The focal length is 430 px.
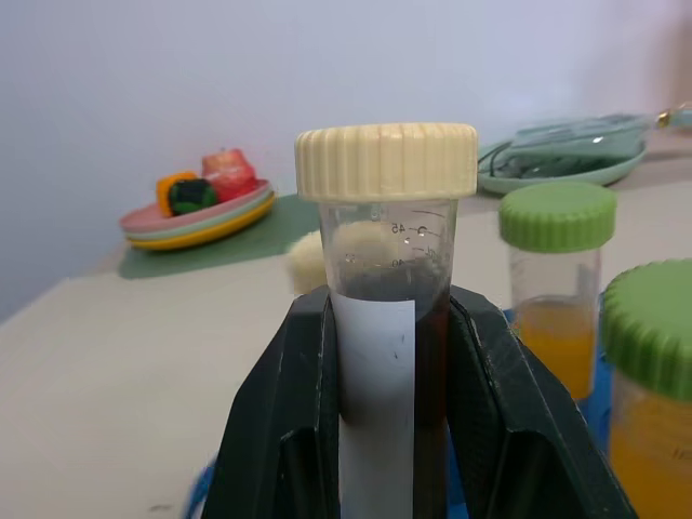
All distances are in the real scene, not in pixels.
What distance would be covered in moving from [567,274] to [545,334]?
2.3 cm

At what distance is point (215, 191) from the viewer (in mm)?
566

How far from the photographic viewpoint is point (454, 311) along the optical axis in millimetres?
79

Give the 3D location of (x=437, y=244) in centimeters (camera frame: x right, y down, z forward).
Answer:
(1.6, -0.3, 7.5)

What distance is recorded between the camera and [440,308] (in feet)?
0.255

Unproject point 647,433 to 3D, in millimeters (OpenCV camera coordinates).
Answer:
(57, 33, 81)

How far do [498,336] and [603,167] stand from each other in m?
0.437

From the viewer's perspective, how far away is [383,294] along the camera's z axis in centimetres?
7.5

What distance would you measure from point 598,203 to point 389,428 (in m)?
0.088

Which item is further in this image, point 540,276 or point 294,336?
point 540,276

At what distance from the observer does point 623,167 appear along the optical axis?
41.3cm

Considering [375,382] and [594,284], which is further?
[594,284]

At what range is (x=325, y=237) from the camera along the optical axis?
3.18 inches

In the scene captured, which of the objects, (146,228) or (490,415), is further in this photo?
(146,228)

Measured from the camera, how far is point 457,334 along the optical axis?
0.075 metres

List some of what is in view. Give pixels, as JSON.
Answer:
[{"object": "dark maroon test tube", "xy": [387, 282]}]

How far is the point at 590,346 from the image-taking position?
139 millimetres

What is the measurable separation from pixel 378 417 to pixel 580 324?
86 millimetres
